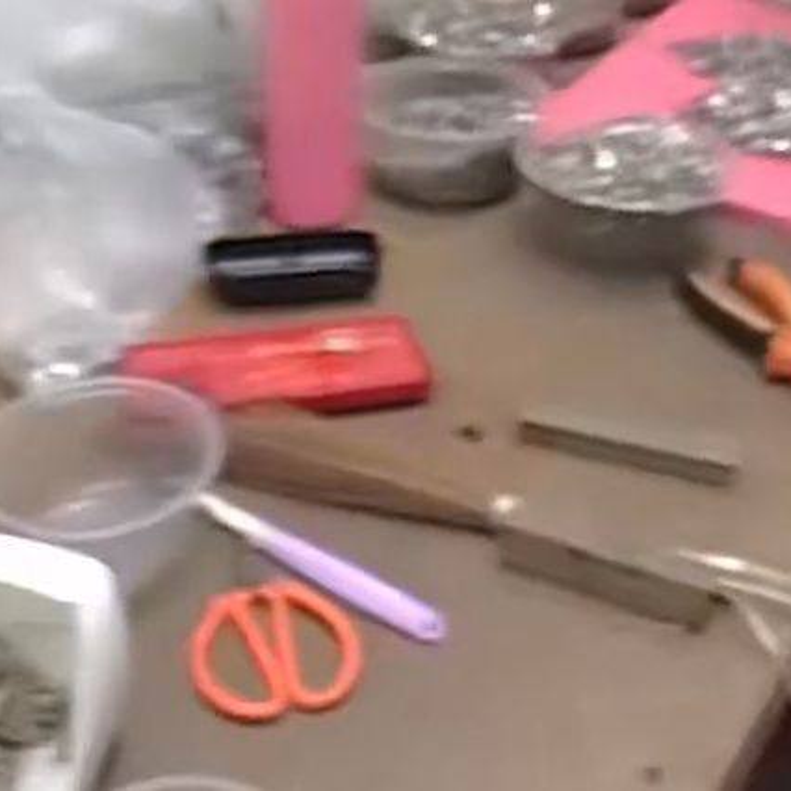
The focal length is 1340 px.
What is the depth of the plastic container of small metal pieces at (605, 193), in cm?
85.0
